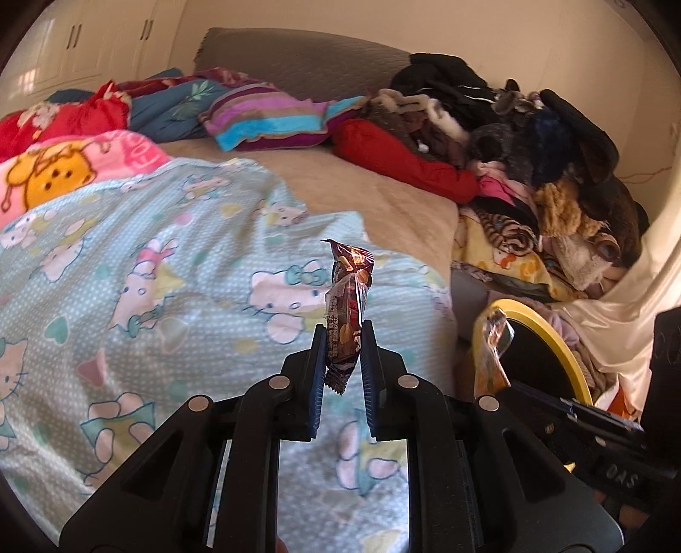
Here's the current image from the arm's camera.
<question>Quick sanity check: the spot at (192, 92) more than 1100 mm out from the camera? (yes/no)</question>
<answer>No.</answer>
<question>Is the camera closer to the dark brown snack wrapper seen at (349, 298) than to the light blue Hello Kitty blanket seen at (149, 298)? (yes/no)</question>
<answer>Yes.</answer>
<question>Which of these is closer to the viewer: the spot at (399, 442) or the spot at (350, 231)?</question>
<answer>The spot at (399, 442).</answer>
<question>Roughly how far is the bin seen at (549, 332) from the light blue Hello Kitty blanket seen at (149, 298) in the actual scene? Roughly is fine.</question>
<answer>532 mm.</answer>
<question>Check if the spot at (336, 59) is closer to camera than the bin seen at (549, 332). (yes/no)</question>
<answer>No.</answer>
